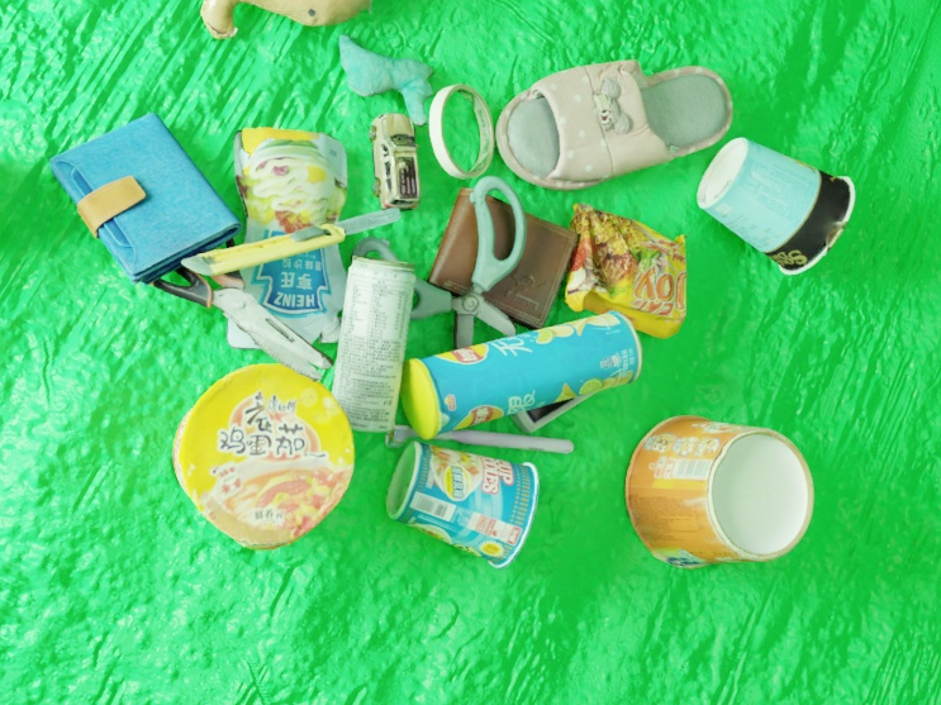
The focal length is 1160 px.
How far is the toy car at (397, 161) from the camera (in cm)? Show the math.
Endpoints: (392, 113), (399, 209)
True size ≈ 8.7 cm
Apparent size = sqrt((399 - 392)^2 + (209 - 113)^2) = 96 px
Distance from the camera = focal length * true size / apparent size = 1160 * 8.7 / 96 = 105.1 cm
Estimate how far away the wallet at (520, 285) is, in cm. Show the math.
Endpoints: (445, 229), (562, 283)
True size ≈ 12.0 cm
Apparent size = sqrt((562 - 445)^2 + (283 - 229)^2) = 129 px
Distance from the camera = focal length * true size / apparent size = 1160 * 12.0 / 129 = 107.9 cm
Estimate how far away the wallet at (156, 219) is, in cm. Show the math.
Endpoints: (81, 143), (177, 268)
True size ≈ 12.7 cm
Apparent size = sqrt((177 - 81)^2 + (268 - 143)^2) = 158 px
Distance from the camera = focal length * true size / apparent size = 1160 * 12.7 / 158 = 93.2 cm
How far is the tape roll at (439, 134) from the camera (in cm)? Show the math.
Endpoints: (462, 84), (462, 180)
True size ≈ 8.8 cm
Apparent size = 180 - 84 = 96 px
Distance from the camera = focal length * true size / apparent size = 1160 * 8.8 / 96 = 106.3 cm
